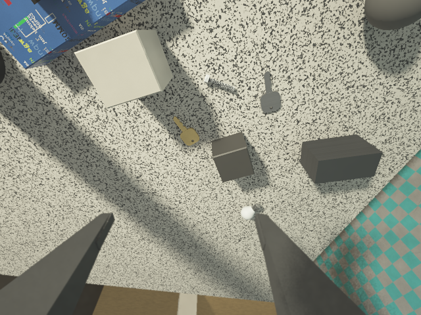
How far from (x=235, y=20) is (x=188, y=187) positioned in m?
0.258

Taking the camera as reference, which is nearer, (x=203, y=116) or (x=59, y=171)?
(x=203, y=116)

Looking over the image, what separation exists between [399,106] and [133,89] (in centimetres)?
35.4

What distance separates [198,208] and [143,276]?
0.972ft

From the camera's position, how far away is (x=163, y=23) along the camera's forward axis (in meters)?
0.226

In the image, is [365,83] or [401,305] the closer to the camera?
[365,83]

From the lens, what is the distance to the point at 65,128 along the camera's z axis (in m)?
0.294

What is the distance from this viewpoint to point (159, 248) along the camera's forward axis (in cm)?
45.8

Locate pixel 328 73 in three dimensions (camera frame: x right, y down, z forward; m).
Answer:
(0.153, -0.109, 0.257)

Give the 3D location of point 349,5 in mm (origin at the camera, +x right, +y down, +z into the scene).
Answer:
(153, -168, 219)

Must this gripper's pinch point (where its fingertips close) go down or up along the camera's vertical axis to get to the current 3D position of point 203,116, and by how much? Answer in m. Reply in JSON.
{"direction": "up", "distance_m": 0.087}

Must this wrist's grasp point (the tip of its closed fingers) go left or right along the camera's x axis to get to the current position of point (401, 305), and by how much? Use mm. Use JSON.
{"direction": "right", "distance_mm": 435}

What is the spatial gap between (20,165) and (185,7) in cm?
35.5

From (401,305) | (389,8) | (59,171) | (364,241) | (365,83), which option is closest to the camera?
(389,8)

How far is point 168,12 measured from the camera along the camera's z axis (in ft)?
0.722

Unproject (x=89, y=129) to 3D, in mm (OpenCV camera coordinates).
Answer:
(-179, -41, 295)

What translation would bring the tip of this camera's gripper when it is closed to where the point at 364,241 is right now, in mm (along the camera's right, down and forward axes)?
(438, 205, 457)

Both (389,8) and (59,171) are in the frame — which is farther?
(59,171)

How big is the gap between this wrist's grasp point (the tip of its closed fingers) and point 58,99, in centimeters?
28.4

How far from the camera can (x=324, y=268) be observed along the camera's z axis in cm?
66.2

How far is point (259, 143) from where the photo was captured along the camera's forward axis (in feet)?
1.023

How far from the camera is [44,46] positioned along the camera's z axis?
0.209m

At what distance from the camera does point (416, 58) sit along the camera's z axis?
9.81 inches

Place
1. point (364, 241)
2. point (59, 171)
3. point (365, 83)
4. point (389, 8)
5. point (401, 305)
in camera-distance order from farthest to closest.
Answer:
point (364, 241) > point (401, 305) > point (59, 171) > point (365, 83) > point (389, 8)

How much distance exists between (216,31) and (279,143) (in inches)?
7.08

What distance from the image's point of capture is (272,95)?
0.268 m

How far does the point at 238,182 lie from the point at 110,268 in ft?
1.352
